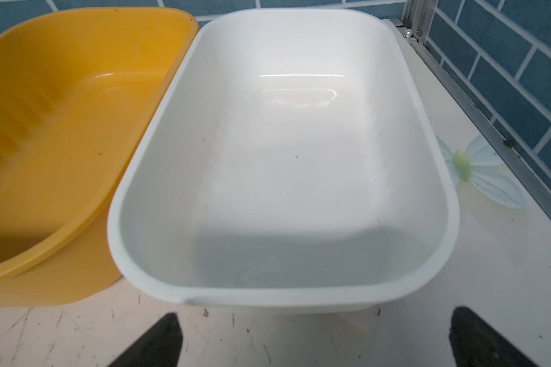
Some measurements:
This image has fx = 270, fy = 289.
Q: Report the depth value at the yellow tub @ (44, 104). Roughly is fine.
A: Around 25 cm.
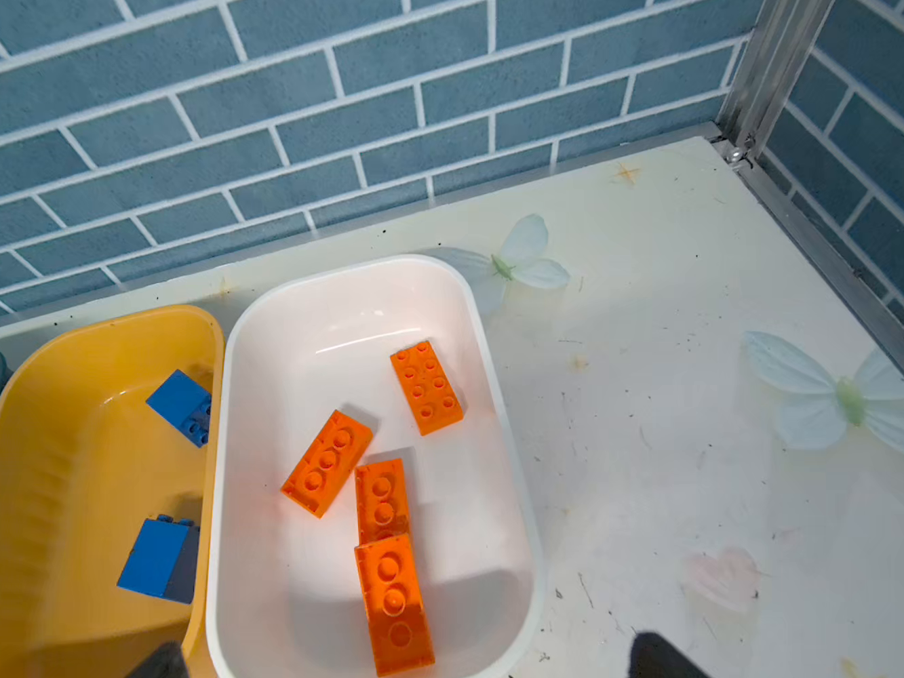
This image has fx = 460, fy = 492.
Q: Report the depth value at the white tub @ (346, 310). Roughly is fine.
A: Around 34 cm.
